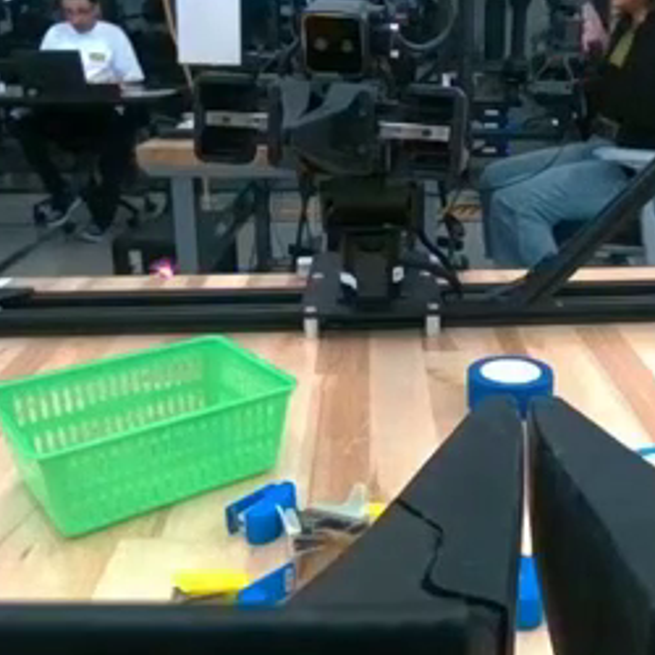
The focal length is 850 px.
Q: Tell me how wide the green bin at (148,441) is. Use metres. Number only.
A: 0.143
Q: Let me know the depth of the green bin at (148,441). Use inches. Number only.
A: 17.7
